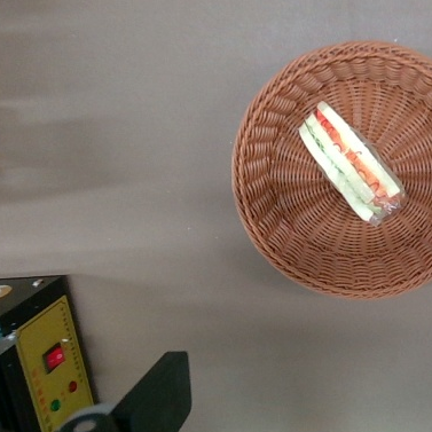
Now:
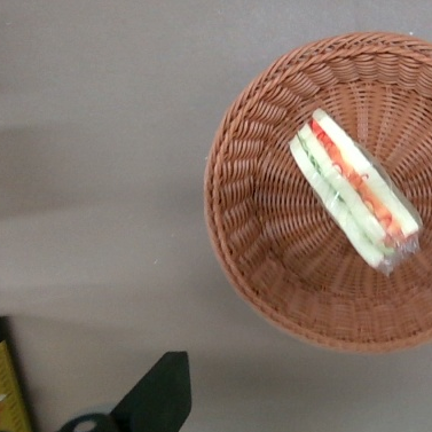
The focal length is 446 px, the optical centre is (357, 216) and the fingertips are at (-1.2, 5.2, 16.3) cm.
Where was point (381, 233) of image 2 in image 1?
[371, 195]
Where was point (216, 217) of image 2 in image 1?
[241, 188]
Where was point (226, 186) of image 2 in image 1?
[248, 163]
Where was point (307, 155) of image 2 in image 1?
[313, 138]
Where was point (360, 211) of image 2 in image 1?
[355, 179]
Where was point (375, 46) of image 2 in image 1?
[366, 51]
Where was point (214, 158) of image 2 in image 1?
[240, 141]
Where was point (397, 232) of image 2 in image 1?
[383, 194]
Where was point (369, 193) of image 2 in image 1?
[362, 165]
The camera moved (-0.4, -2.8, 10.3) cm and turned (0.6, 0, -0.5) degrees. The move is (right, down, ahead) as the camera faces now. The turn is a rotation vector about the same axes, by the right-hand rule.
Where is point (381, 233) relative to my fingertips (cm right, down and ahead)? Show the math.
In image 1: (371, 195)
Lens distortion: small
With the camera's turn undone = (371, 195) rotated by (-0.6, 0, 0.5) degrees = (371, 200)
Disparity in y = 200 - 233 = -33 px
Pixels from centre = 200 - 216 = -16 px
Depth = (focal length · move down - pixels from centre · move ahead) / disparity = (446 · (-2.8) - (-16) · 10.3) / (-33) = (-1248.8 - (-164.8)) / (-33) = -1084 / (-33) = 32.8 cm
Right of the camera = (x - centre x) · depth / focal length = (381 - 357) · 32.8 / 446 = 1.8 cm
Down from the camera = (y - centre y) · depth / focal length = (233 - 216) · 32.8 / 446 = 1.3 cm
Offset = (right, down, depth) - fingertips = (1.8, 1.3, 32.8) - (-1.2, 5.2, 16.3) = (3.0, -3.9, 16.5) cm
Would the fingertips close on that exact spot? no
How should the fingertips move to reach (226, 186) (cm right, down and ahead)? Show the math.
In image 1: (248, 163)
Lens distortion: small
With the camera's turn undone = (248, 163) rotated by (-0.6, 0, 0.5) degrees = (249, 167)
Disparity in x = 249 - 226 = 23 px
Pixels from centre = 249 - 357 = -108 px
Depth = (focal length · move right - pixels from centre · move ahead) / disparity = (446 · (-0.4) - (-108) · 10.3) / 23 = (-178.4 - (-1112.4)) / 23 = 934 / 23 = 40.6 cm
Right of the camera = (x - centre x) · depth / focal length = (226 - 357) · 40.6 / 446 = -11.9 cm
Down from the camera = (y - centre y) · depth / focal length = (186 - 216) · 40.6 / 446 = -2.7 cm
Offset = (right, down, depth) - fingertips = (-11.9, -2.7, 40.6) - (-1.2, 5.2, 16.3) = (-10.7, -7.9, 24.3) cm
Would the fingertips close on that exact spot? no
